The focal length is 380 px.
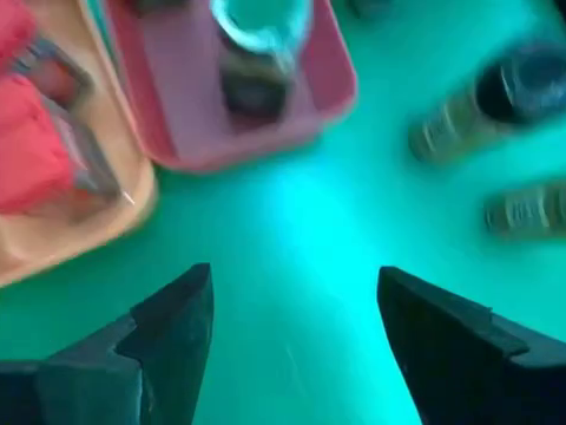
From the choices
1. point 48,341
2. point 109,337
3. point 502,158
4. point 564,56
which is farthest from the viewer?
point 502,158

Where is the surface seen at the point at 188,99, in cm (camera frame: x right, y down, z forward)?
(-7.0, -8.3, 27.8)

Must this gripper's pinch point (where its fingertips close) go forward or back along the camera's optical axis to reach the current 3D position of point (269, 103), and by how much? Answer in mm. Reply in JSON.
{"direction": "forward", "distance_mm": 124}

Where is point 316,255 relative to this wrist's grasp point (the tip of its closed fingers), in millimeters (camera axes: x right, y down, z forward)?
(20, 12, 169)

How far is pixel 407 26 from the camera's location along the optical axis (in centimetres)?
30.2

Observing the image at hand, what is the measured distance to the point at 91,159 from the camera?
0.232 meters

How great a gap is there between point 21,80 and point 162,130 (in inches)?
3.69

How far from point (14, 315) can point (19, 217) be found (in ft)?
0.226

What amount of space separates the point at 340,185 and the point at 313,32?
0.347ft

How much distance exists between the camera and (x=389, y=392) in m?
0.273

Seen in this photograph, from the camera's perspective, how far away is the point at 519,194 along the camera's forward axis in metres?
0.254

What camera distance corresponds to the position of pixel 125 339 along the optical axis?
0.062 meters

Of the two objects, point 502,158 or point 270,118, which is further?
point 502,158

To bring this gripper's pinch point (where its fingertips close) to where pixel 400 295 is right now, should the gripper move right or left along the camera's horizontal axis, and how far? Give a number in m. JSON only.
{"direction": "right", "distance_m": 0.024}

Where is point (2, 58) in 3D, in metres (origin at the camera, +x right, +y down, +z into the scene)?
(-0.146, -0.080, 0.189)

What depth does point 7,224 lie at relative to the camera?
257 mm

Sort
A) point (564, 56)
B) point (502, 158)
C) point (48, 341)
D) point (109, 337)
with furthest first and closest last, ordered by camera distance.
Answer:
1. point (502, 158)
2. point (48, 341)
3. point (564, 56)
4. point (109, 337)

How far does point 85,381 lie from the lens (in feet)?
0.133

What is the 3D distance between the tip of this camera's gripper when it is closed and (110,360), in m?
0.062

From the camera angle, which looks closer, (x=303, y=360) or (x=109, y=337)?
(x=109, y=337)

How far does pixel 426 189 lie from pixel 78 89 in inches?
10.23

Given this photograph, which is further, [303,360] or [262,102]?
[303,360]

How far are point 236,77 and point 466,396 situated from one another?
17.8cm

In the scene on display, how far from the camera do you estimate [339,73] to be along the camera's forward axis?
0.230 m

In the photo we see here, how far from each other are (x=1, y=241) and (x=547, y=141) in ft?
1.335

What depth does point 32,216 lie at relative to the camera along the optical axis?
0.260 meters

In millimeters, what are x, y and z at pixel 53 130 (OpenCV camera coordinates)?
(-118, -42, 189)
